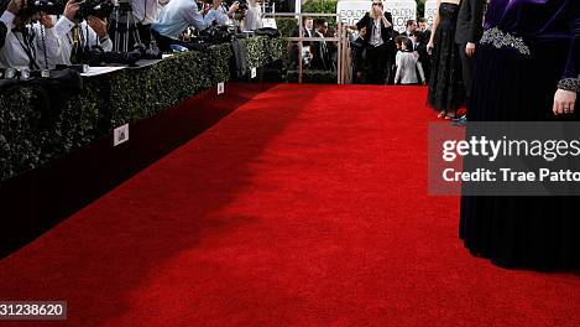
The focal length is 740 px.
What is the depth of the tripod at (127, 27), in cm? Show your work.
Edges: (120, 2), (127, 52)
Real size ≈ 37.2 cm
Size in the image = sqrt((127 - 120)^2 + (52 - 2)^2) = 50 px
Distance = focal length * real size / size in the image = 740 * 37.2 / 50 = 550.6 cm
